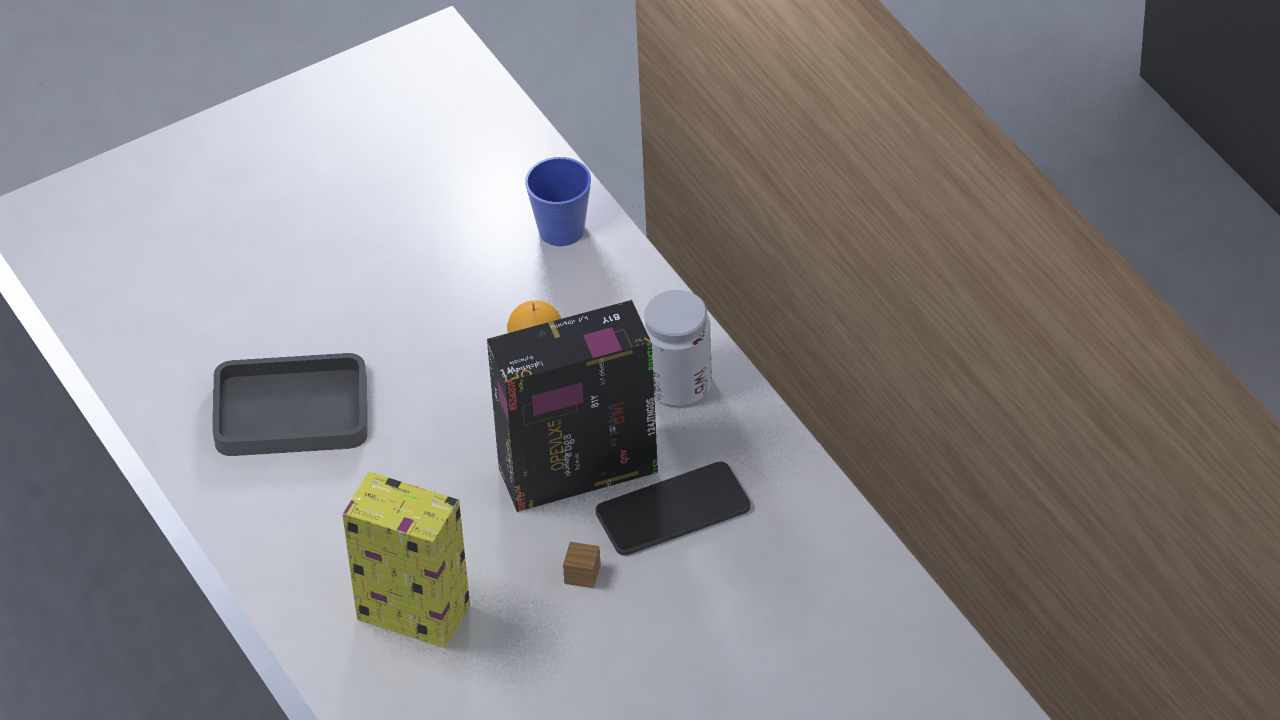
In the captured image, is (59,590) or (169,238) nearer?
(59,590)

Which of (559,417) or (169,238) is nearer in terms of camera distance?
(559,417)

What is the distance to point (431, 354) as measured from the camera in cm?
436.8

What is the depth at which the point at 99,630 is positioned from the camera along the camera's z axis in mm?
3937

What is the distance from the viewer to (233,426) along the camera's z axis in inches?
169.44

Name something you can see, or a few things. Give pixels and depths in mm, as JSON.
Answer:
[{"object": "phone", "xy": [672, 508], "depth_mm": 4200}, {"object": "box", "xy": [407, 559], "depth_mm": 4011}]

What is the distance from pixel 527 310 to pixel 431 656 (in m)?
0.436

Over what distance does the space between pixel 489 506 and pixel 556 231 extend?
1.236ft

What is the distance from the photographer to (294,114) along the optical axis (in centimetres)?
462.5

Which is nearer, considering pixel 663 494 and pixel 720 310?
pixel 663 494

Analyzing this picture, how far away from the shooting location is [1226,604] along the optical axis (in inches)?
163.16

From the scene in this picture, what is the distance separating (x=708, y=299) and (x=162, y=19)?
43.75 inches

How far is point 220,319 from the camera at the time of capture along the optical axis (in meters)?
4.413

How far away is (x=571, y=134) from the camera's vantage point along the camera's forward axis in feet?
18.431

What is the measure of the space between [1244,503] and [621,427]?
2.108 ft

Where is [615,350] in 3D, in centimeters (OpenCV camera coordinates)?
(-2.5, -1.0, 408.7)

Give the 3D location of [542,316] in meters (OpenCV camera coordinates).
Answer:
(-0.104, -0.046, 4.326)

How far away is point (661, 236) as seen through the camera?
517.6 cm
